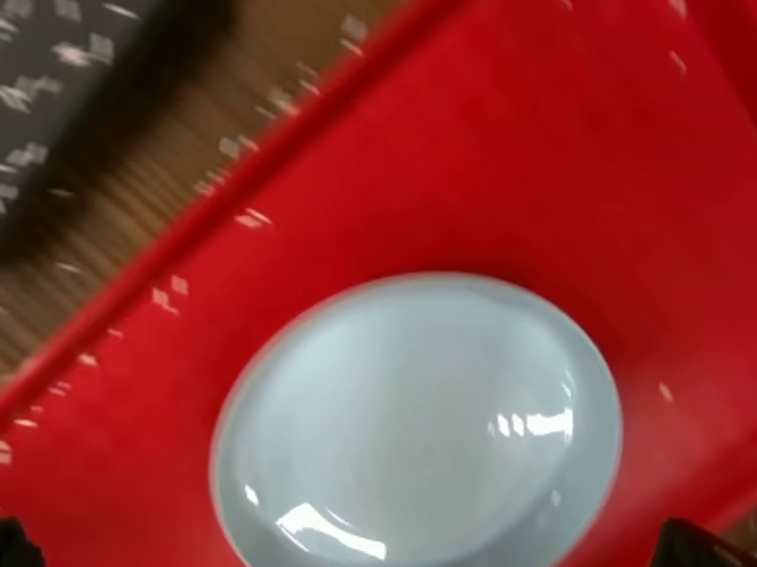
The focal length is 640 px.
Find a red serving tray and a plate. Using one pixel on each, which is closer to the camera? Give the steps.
Red serving tray: pixel (561, 146), depth ≈ 25.6 cm
Plate: pixel (416, 456), depth ≈ 30.3 cm
Compare the depths: 25.6 < 30.3
Answer: red serving tray
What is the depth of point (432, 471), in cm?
30.8
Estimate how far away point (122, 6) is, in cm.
21.9
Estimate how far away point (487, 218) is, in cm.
26.4
